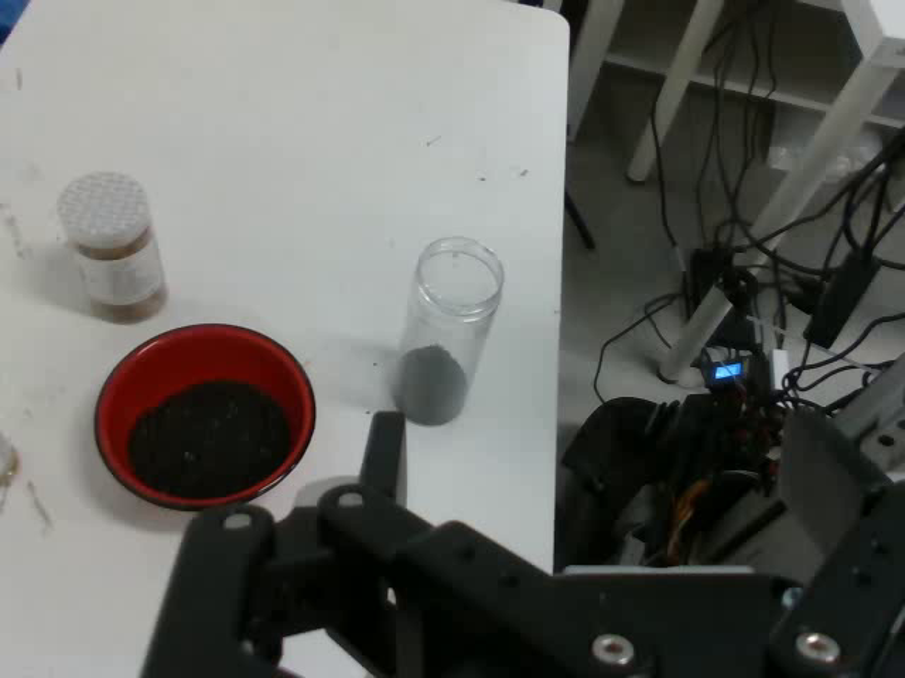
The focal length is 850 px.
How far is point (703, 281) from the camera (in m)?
1.535
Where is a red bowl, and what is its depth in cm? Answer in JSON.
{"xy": [195, 353], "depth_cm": 68.5}
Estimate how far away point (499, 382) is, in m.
0.762
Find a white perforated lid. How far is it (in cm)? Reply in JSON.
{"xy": [102, 208], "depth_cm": 65.3}
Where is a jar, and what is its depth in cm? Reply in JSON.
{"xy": [457, 290], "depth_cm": 61.1}
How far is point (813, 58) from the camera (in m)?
1.618
